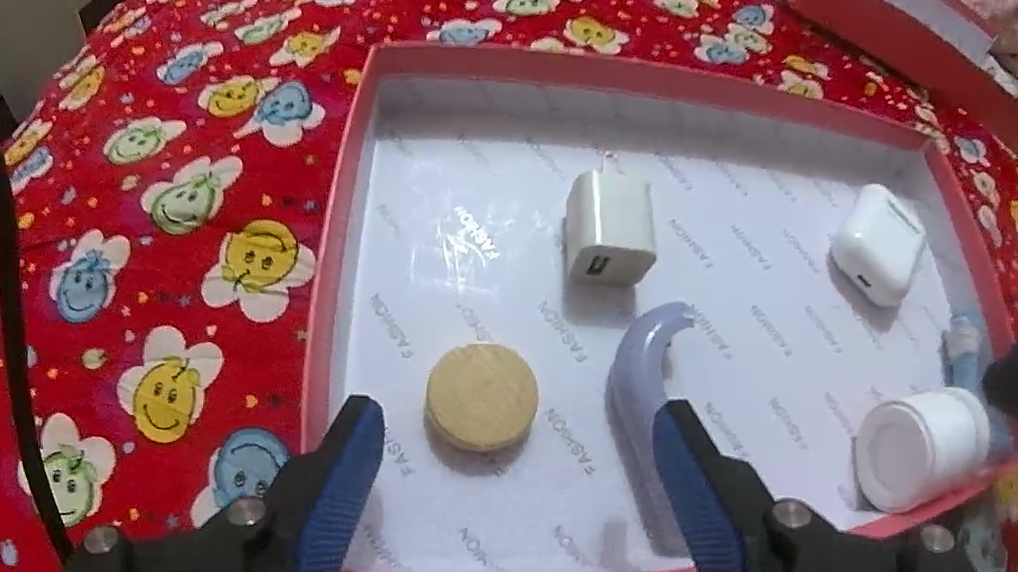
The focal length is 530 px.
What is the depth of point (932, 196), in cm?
21.3
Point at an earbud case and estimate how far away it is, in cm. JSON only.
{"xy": [878, 246], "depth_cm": 18.0}
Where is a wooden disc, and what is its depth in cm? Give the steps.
Pixel: (481, 403)
Opposite edges: (425, 392), (537, 405)
Size in pixels = √((537 - 425)² + (405 - 392)²) = 113 px
True size ≈ 3.1 cm
Distance from the camera = focal length · true size / size in pixels = 530 · 3.1 / 113 = 14.5 cm
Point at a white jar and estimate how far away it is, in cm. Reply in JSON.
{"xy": [920, 448], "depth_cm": 12.6}
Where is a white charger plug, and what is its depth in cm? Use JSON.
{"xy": [609, 233], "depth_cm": 15.6}
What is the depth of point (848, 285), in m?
0.192
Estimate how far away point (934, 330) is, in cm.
19.0
